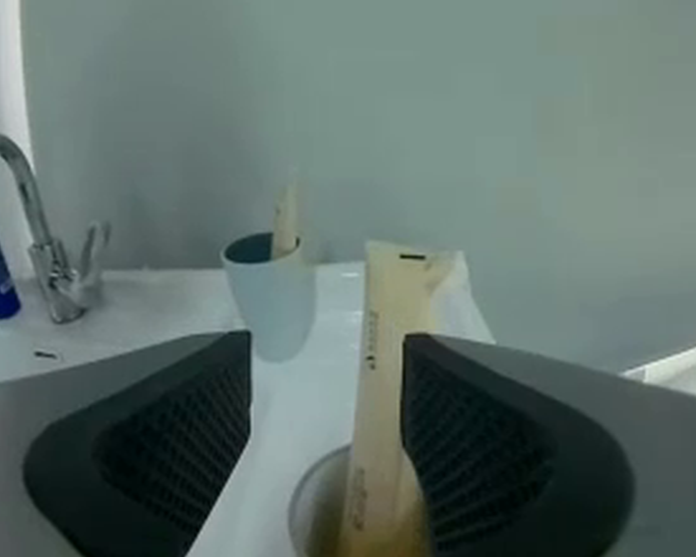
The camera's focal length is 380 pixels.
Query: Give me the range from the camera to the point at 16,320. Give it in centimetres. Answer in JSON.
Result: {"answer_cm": 42.0}
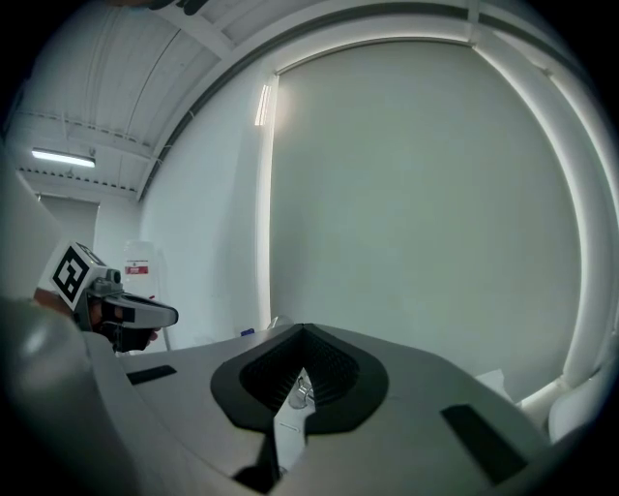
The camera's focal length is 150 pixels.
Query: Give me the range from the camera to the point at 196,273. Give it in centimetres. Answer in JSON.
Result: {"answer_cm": 53.2}
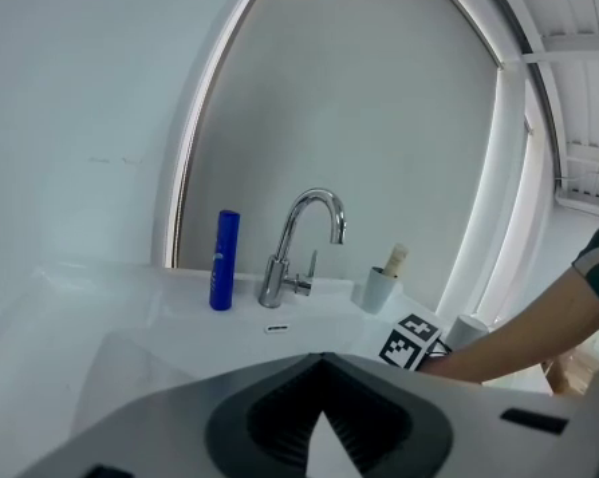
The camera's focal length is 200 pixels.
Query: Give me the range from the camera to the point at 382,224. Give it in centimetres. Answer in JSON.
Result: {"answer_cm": 74.4}
